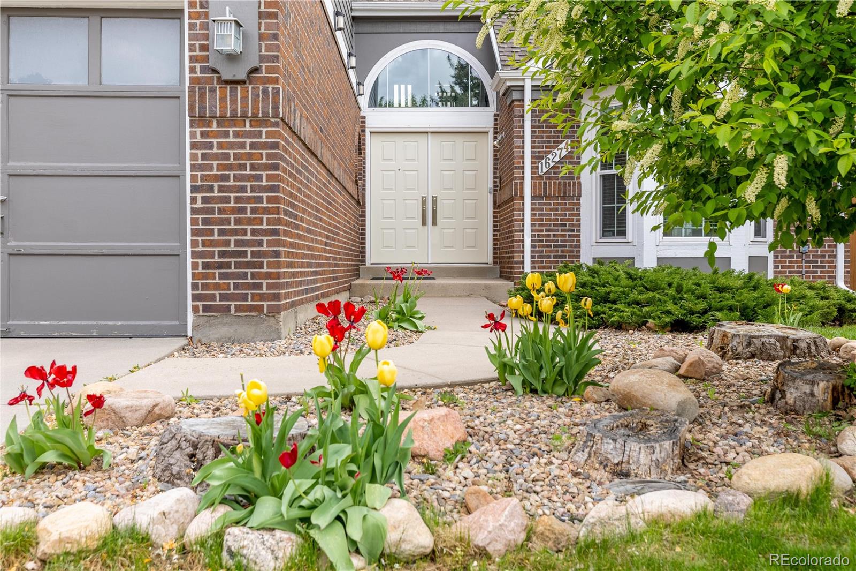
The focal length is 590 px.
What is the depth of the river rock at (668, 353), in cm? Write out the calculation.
Endpoints: (655, 351), (686, 357)
Real size ≈ 22.1 cm
Apparent size = √((686 − 655)² + (357 − 351)²) = 32 px
Depth = focal length × real size ÷ apparent size = 590 × 22.1 ÷ 32 = 407.5 cm
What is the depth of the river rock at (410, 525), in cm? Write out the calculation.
Endpoints: (405, 499), (405, 559)
Real size ≈ 18.1 cm
Apparent size = 559 − 499 = 60 px
Depth = focal length × real size ÷ apparent size = 590 × 18.1 ÷ 60 = 178.0 cm
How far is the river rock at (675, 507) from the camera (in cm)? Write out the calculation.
Endpoints: (631, 510), (710, 499)
Real size ≈ 26.3 cm
Apparent size = √((710 − 631)² + (510 − 499)²) = 80 px
Depth = focal length × real size ÷ apparent size = 590 × 26.3 ÷ 80 = 194.0 cm
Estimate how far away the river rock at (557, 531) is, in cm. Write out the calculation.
Endpoints: (531, 534), (578, 533)
Real size ≈ 14.9 cm
Apparent size = √((578 − 531)² + (534 − 533)²) = 47 px
Depth = focal length × real size ÷ apparent size = 590 × 14.9 ÷ 47 = 187.0 cm
